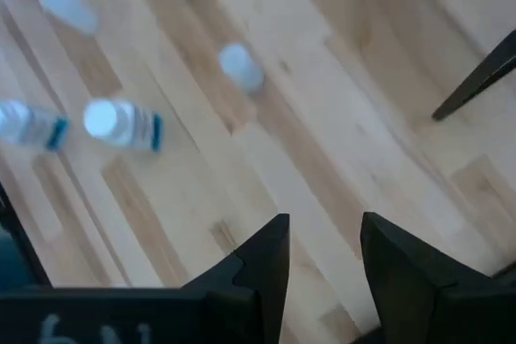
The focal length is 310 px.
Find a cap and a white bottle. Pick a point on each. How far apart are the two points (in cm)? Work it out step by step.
Cap: pixel (103, 116), depth: about 31.9 cm
White bottle: pixel (122, 124), depth: about 32.7 cm
Difference across the image: about 1.7 cm
Depth difference = 32.7 - 31.9 = 0.8 cm
Straight-line distance = sqrt(difference across the image^2 + depth difference^2) = sqrt(1.7^2 + 0.8^2) = 1.9 cm
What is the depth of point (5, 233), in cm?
42.6
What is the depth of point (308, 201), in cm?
35.9
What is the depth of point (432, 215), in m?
0.33
